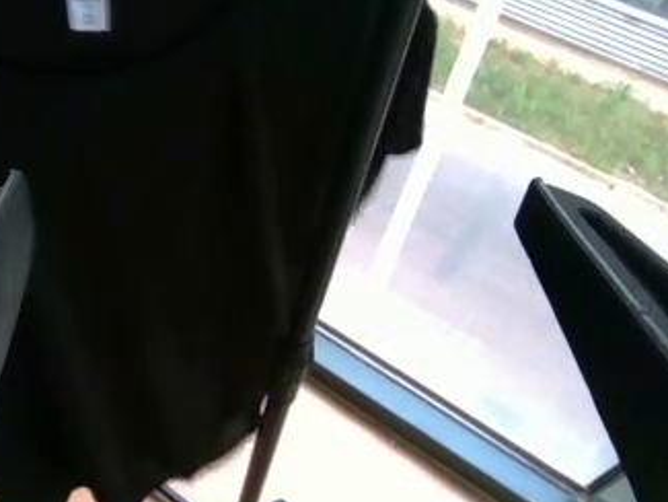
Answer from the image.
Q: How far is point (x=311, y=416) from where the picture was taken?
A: 4.5 feet
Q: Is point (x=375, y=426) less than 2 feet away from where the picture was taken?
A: No
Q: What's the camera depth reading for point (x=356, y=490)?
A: 4.3 feet
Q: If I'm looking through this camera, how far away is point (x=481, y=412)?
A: 4.6 feet
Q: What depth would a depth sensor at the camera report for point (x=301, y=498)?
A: 4.2 feet
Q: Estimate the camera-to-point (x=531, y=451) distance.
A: 4.5 feet
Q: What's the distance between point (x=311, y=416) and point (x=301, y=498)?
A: 0.6 feet
